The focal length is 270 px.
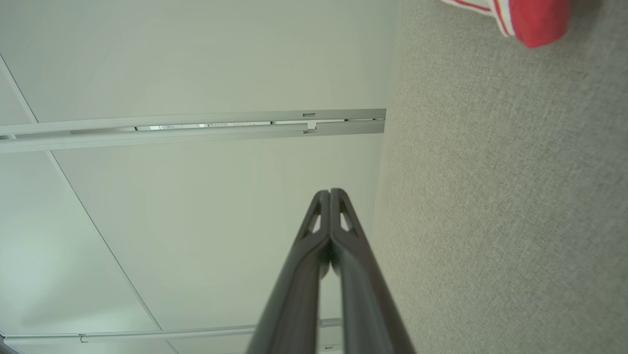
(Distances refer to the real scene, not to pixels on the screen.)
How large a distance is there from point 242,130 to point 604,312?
758 mm

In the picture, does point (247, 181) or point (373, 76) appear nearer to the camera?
point (373, 76)

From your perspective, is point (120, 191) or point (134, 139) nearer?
point (134, 139)

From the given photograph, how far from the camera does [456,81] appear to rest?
0.698 ft

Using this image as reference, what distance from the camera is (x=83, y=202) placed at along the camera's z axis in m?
0.859

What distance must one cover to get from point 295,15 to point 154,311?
4.252 feet

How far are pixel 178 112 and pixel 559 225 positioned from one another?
817 millimetres

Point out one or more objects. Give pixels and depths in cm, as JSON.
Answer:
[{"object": "garment", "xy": [523, 7], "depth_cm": 11.2}]

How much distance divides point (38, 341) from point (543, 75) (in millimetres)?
2067

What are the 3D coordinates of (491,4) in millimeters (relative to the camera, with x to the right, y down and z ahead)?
(92, -90, 134)

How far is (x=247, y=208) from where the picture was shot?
0.907 metres

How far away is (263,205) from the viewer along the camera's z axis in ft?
2.972

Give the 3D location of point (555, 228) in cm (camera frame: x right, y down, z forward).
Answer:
(12.6, 2.7, 13.4)

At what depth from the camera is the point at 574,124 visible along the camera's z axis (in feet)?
0.396

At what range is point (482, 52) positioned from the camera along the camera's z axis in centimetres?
18.1

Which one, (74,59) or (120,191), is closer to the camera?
(74,59)

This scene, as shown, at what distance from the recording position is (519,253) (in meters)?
0.157

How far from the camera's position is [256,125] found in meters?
0.771
